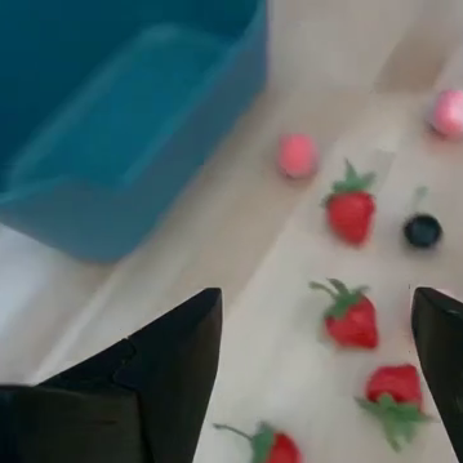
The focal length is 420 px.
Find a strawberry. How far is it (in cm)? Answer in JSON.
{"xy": [350, 320], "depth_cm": 24.0}
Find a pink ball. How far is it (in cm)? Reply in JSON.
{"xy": [453, 118], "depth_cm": 30.2}
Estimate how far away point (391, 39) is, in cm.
37.9
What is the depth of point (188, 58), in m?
0.399
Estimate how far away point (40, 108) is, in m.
0.363
